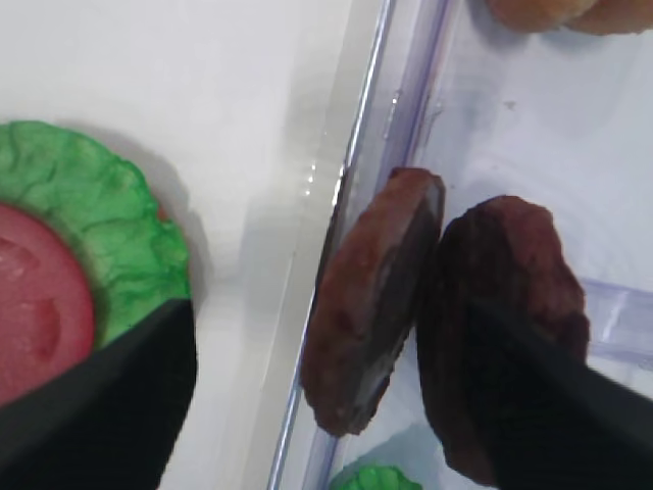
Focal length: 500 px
So how far away from us is point column 293, row 108 in this picture? Answer: About 0.194 metres.
Estimate the depth separation of point column 150, row 117 relative to point column 384, row 264. Answer: About 0.060 metres.
Tell which is farther away: point column 358, row 124 or point column 340, row 364. Answer: Point column 358, row 124.
What distance separates point column 78, row 336 from the camera? Answer: About 0.170 metres.
Please tell me the depth of point column 42, row 118 as seen from the camera. Answer: About 0.184 metres.
